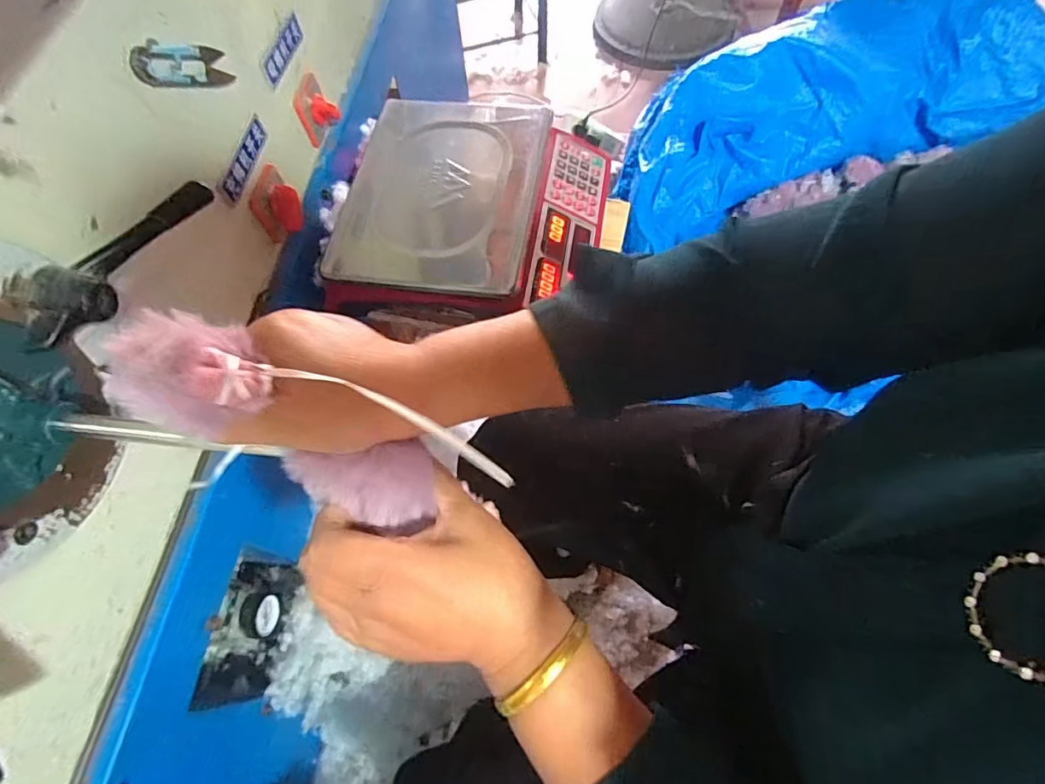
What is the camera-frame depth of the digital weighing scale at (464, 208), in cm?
68.3
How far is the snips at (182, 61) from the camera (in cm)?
43.1
